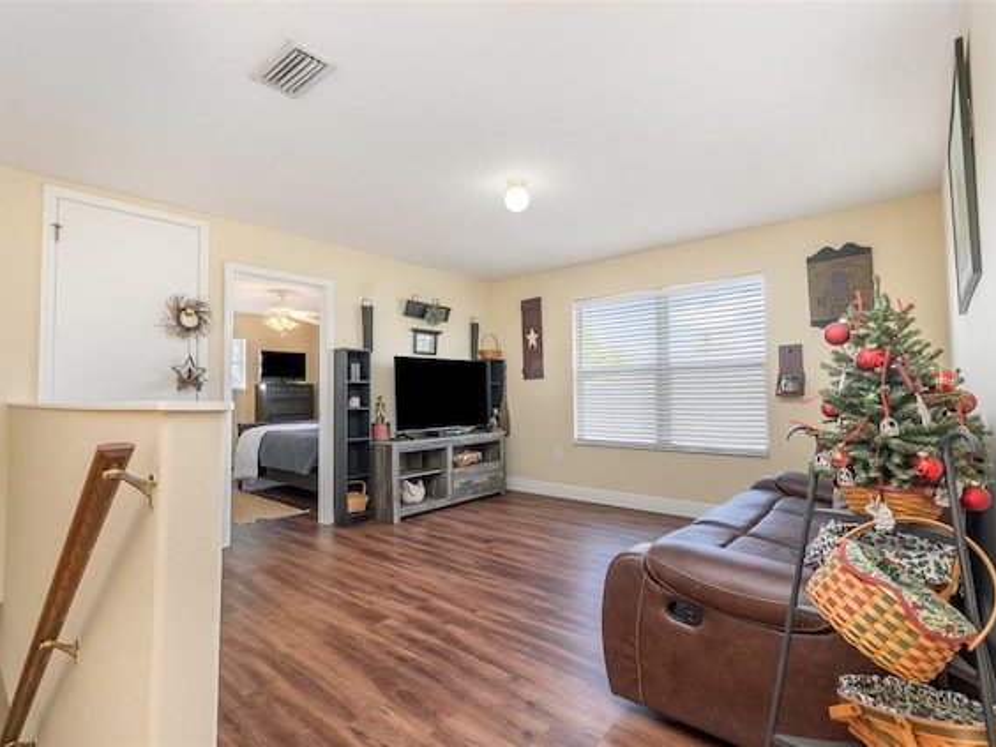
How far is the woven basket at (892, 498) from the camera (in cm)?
105.9
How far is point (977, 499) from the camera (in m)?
1.018
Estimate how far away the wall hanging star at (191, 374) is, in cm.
349.6
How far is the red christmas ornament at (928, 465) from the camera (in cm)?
101.1
